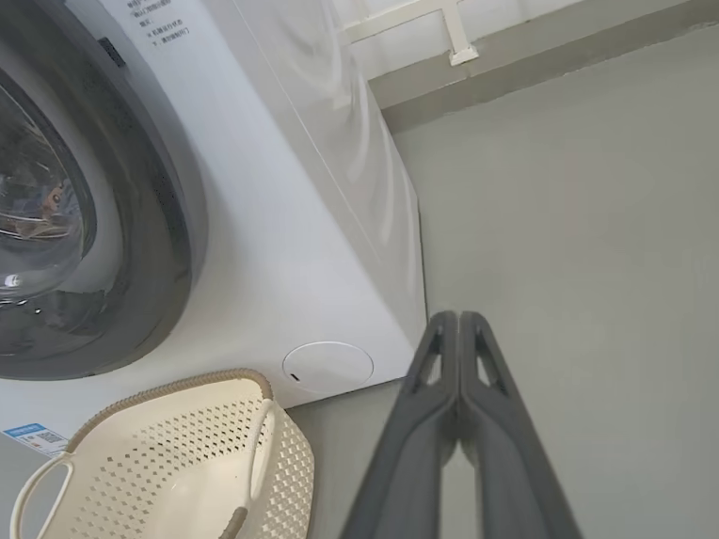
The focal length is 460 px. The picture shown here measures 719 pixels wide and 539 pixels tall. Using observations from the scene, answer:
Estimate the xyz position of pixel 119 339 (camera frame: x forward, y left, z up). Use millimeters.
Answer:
(457, 212, -62)

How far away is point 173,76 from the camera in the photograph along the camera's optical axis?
1.109 feet

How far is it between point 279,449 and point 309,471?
2.69 inches

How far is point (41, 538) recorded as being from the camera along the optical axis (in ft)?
1.737

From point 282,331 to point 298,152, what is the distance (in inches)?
8.35

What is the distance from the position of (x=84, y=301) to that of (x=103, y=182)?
14.2cm

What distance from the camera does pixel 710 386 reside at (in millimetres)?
387

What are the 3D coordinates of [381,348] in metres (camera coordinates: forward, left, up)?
(0.526, -0.027, -0.089)

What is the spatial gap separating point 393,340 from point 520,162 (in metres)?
0.457

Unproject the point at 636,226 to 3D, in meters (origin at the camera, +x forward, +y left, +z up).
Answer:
(0.560, -0.373, 0.058)

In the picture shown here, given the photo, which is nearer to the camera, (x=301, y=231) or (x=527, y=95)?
(x=301, y=231)

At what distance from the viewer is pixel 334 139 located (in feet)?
1.529

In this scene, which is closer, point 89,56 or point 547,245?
point 89,56

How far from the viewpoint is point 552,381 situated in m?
0.474

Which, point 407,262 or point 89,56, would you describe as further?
point 407,262

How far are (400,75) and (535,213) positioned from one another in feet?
1.894

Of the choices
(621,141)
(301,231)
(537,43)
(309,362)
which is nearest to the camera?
(301,231)

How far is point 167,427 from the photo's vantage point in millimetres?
610

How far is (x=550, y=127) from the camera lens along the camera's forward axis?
818 mm

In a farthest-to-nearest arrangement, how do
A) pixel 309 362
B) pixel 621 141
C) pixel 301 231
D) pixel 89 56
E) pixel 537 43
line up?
pixel 537 43 > pixel 621 141 > pixel 309 362 > pixel 301 231 > pixel 89 56

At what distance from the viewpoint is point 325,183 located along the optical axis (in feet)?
1.348

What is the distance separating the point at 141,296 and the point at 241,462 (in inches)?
11.89

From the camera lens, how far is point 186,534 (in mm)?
601
